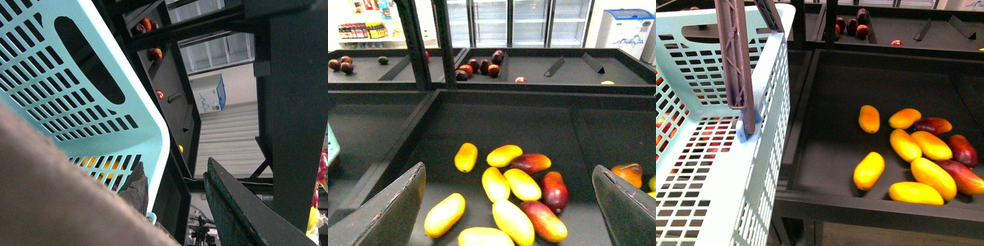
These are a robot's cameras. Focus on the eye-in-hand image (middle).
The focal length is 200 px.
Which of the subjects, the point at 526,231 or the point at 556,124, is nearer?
the point at 526,231

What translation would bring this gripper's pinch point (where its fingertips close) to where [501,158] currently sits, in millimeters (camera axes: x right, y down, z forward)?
(21, 78, 520)

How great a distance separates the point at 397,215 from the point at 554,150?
0.678 metres

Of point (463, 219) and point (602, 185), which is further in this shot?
point (463, 219)

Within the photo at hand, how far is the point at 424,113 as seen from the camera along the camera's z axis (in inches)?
32.05

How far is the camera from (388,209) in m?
0.069

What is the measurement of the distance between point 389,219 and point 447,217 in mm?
433

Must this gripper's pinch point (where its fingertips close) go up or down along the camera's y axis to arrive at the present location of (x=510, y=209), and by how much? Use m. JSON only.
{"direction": "down", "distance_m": 0.164}

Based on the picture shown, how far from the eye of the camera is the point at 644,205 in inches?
2.80

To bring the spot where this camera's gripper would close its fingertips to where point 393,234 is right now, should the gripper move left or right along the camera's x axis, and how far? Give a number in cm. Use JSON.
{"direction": "left", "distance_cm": 4.4}

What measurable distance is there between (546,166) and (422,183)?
547 mm

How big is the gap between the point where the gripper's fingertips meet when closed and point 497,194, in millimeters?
435

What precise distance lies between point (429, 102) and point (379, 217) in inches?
34.17

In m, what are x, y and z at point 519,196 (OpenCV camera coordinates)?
(0.068, 0.179, 0.514)

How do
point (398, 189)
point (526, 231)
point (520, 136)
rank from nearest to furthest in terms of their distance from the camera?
point (398, 189) → point (526, 231) → point (520, 136)

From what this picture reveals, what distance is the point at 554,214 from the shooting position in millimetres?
495

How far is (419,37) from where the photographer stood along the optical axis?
0.862m

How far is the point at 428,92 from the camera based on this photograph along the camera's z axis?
967mm

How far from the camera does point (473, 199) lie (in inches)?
21.39

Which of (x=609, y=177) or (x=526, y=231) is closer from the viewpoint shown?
(x=609, y=177)

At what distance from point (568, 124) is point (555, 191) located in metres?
0.405

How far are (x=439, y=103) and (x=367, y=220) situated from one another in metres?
0.927

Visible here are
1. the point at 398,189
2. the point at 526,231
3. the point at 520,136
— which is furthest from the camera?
the point at 520,136

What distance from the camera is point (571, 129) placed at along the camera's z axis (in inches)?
31.74

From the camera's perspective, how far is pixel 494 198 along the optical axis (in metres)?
0.506

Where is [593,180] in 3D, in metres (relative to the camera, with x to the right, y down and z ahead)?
(0.051, 0.027, 0.101)

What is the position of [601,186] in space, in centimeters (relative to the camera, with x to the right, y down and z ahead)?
(5.0, 2.8, 9.2)
